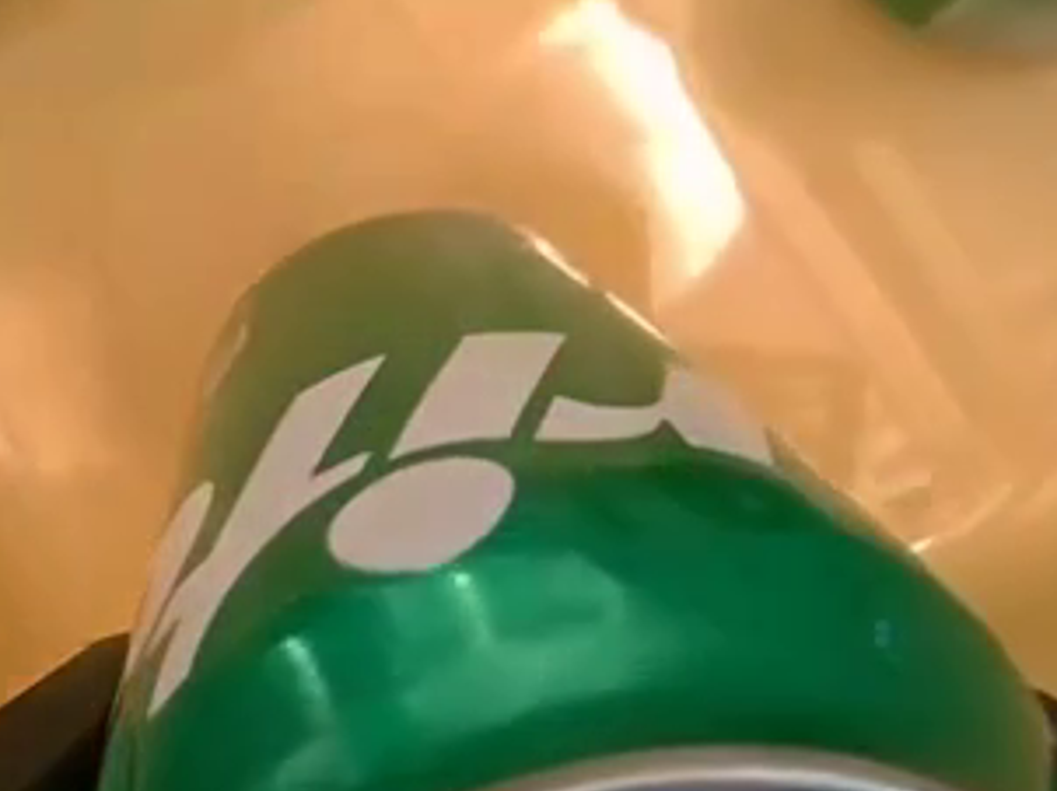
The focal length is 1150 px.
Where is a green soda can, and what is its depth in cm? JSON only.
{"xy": [575, 778], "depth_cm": 6.6}
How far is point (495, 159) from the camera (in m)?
0.17
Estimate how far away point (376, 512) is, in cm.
8.1
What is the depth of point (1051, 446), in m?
0.17
